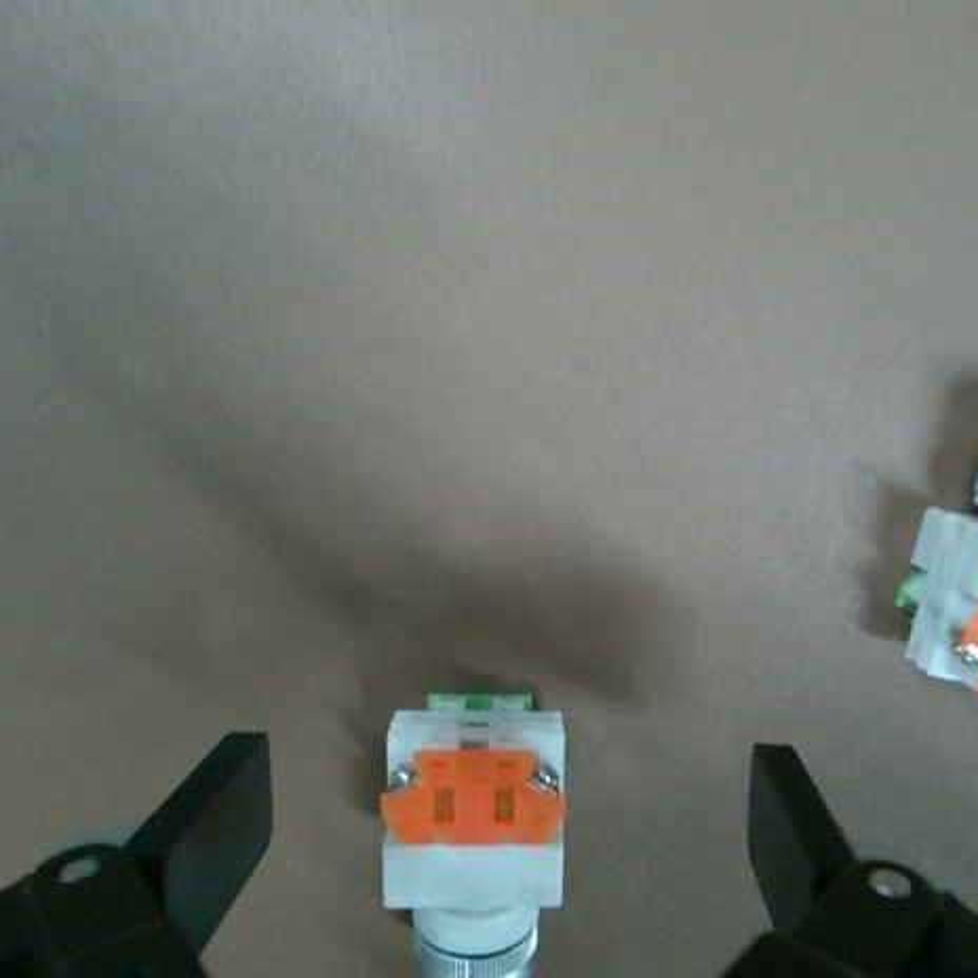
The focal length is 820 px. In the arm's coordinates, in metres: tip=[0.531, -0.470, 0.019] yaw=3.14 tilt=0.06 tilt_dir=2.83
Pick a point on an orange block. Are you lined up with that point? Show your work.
Orange block: pixel (475, 797)
Spot straight below the gripper: (511, 790)
Error right in the picture: about -0.007 m
Error up in the picture: about 0.003 m
Picture right, in the arm's axes = (cos(yaw), sin(yaw)) = (cos(3.14), sin(3.14)) = (-1.000, 0.002)
Picture up, in the arm's axes = (-sin(yaw), cos(yaw)) = (-0.002, -1.000)
Move = error right * picture right + error up * picture up = -0.007 * (-1.000, 0.002) + 0.003 * (-0.002, -1.000) = (0.007, -0.003) m
Target = tip + move = (0.531, -0.470) + (0.007, -0.003) = (0.538, -0.473) m
Length of the move = sqrt(0.007^2 + (-0.003)^2) = 0.008 m
Lined up (within 0.02 m)? 0.008 < 0.02, so yes
